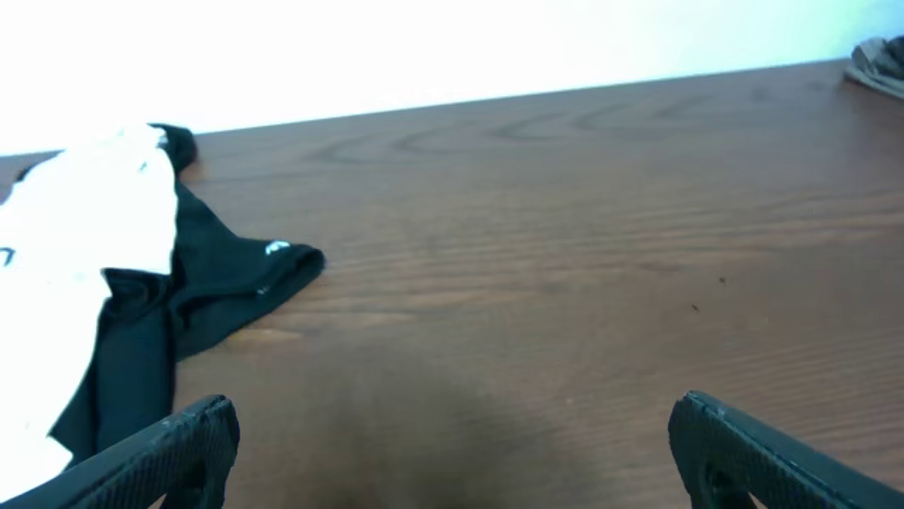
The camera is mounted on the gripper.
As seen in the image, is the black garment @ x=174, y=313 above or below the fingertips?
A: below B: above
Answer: B
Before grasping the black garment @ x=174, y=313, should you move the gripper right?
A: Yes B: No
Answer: B
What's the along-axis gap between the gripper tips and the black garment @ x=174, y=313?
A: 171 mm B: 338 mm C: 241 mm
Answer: A
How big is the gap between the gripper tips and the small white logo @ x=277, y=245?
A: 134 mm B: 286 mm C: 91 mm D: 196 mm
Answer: B
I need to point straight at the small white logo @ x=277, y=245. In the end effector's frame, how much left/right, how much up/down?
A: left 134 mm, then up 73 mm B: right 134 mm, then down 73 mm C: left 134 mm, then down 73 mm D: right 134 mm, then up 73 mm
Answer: C
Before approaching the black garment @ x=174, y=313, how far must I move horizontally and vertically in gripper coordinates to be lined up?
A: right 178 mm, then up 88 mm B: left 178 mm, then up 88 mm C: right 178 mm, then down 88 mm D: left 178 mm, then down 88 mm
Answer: D
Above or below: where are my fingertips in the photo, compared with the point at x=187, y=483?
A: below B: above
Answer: B
